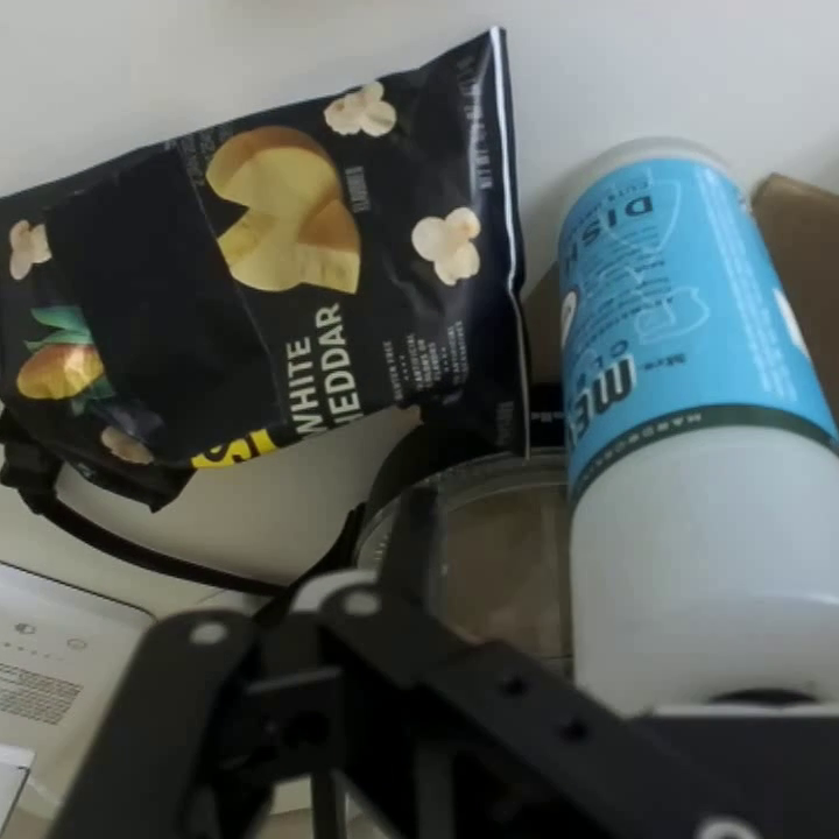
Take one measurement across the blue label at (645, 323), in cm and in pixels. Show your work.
True size ≈ 5.7 cm
Endpoints: (563, 339), (785, 298)
Apparent size = sqrt((785 - 563)^2 + (339 - 298)^2) = 226 px
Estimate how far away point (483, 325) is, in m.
0.244
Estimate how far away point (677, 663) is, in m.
0.152
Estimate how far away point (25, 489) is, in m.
0.338
